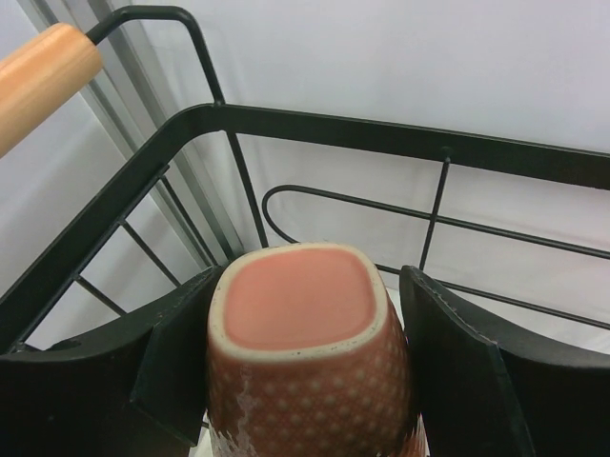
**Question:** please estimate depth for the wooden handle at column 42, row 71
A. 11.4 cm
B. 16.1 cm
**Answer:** A. 11.4 cm

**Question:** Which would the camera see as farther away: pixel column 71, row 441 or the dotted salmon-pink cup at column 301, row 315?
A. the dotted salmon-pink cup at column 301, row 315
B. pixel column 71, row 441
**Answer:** A. the dotted salmon-pink cup at column 301, row 315

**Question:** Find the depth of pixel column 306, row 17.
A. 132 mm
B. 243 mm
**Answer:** A. 132 mm

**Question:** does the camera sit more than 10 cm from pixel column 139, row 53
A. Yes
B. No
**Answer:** A. Yes

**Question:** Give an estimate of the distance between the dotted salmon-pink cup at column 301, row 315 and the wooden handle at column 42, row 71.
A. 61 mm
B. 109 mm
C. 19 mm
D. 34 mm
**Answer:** B. 109 mm

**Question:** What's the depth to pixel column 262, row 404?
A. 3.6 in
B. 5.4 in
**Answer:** A. 3.6 in

